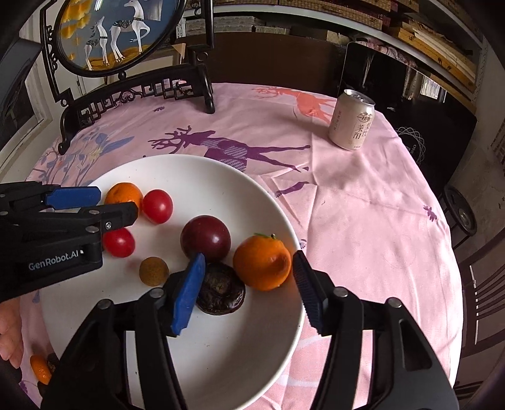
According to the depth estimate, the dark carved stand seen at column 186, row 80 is thirteen inches from the camera.
